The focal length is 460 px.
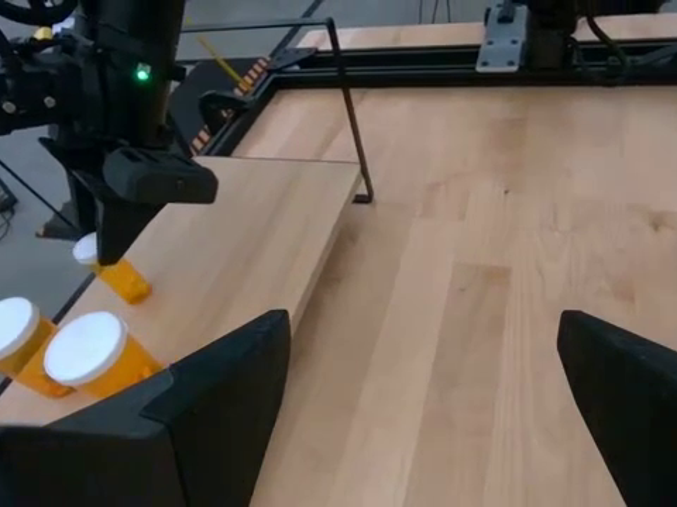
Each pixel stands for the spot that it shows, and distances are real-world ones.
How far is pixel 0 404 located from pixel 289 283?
0.722ft

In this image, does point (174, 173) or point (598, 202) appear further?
point (598, 202)

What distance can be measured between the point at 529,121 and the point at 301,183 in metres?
0.27

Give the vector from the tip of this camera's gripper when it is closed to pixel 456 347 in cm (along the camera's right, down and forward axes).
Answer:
(6.8, 5.0, 22.8)

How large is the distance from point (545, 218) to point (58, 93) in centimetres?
36.8

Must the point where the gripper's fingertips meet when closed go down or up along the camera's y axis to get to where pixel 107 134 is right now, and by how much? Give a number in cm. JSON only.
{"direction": "up", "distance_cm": 9.3}

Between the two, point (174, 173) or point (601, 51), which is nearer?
point (174, 173)

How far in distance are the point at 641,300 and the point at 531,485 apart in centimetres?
16.4

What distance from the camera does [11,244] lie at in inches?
81.39

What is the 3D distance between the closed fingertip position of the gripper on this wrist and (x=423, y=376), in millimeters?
234

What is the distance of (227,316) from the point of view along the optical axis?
1.151 ft

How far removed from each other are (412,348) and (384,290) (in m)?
0.06

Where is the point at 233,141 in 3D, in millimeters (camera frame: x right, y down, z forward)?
(-129, -139, 581)

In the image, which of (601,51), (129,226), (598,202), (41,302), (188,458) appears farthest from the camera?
(41,302)

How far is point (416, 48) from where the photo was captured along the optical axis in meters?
0.61

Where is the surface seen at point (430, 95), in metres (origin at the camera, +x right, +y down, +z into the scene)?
(0.117, -0.199, 0.567)

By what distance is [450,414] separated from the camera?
1.000ft

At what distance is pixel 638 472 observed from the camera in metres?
0.07

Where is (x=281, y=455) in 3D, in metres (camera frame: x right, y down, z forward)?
(-0.039, 0.139, 0.316)

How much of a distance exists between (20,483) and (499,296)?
35.2 centimetres

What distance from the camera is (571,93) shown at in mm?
506

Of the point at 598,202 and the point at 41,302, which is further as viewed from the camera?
the point at 41,302

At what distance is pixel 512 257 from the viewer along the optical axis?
1.238 feet

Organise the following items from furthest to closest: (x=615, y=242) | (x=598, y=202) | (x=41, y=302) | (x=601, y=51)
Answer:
(x=41, y=302), (x=601, y=51), (x=598, y=202), (x=615, y=242)

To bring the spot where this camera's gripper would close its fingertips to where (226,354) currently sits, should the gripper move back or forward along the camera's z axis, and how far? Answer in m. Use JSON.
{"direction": "back", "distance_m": 0.024}

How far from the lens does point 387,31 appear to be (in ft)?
2.29

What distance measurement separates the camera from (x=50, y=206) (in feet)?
6.98
